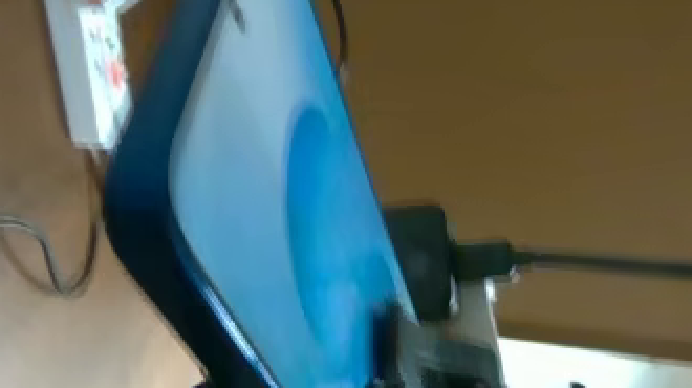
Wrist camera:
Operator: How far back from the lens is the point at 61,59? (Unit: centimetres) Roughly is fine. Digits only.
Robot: 46
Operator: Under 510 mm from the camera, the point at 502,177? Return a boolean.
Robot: False
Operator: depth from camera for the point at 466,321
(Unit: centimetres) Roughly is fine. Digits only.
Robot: 25
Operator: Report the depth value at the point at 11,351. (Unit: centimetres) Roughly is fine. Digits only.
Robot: 43
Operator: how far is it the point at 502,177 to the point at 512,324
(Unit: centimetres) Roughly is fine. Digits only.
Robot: 24
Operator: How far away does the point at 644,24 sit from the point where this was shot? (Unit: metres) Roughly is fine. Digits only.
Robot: 0.76
